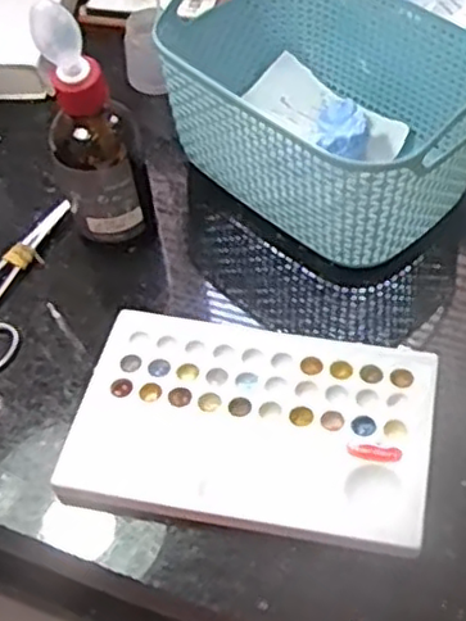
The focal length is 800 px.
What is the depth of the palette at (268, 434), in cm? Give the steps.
Endpoints: (76, 409), (430, 464)
Physical size ≈ 15.8 cm
Size in pixels = √((430 - 76)² + (464 - 409)²) = 358 px
Depth = focal length × physical size / size in pixels = 800 × 15.8 / 358 = 35.3 cm
